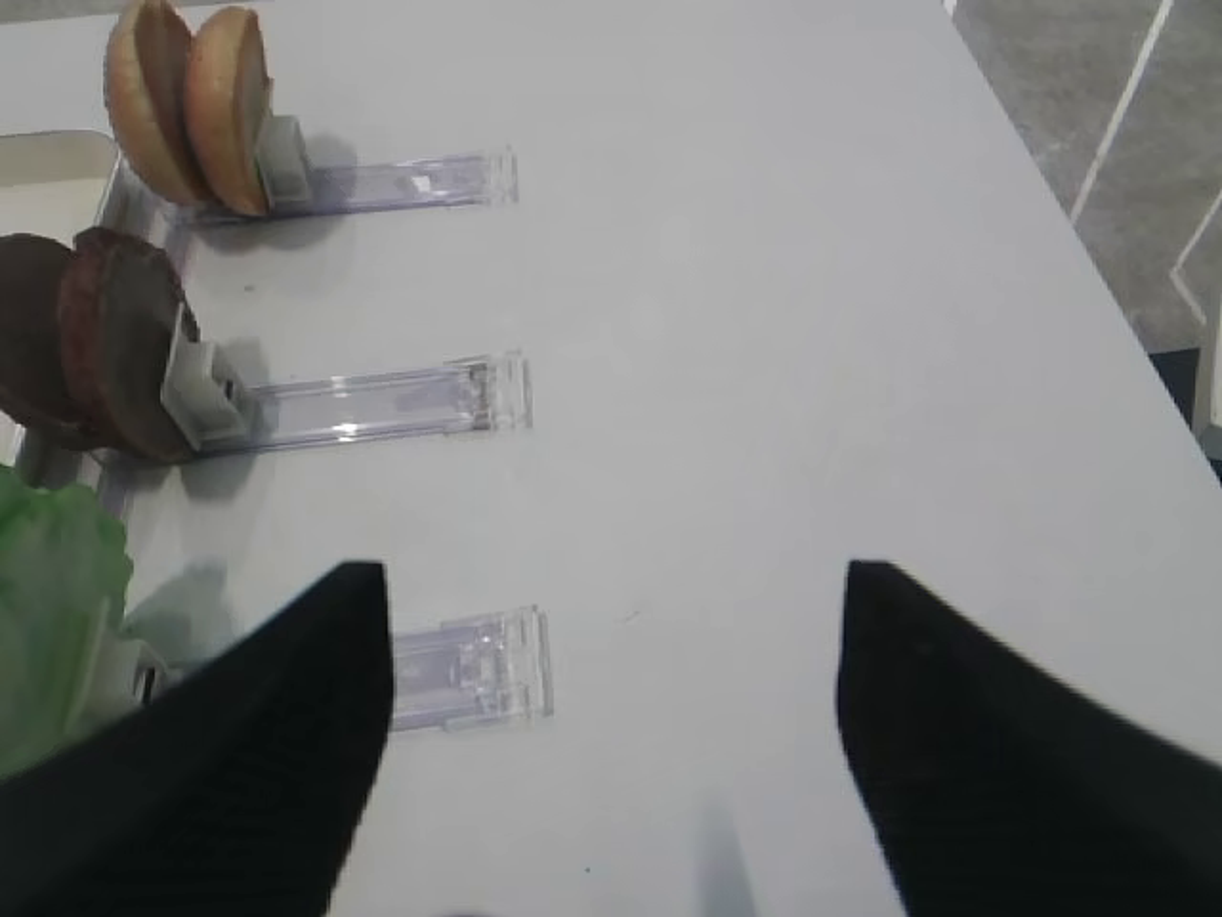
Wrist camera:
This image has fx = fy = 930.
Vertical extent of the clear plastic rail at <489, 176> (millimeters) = 18
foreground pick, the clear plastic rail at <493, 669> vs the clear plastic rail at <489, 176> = clear plastic rail at <493, 669>
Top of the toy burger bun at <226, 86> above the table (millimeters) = 91
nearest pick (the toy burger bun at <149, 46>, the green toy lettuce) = green toy lettuce
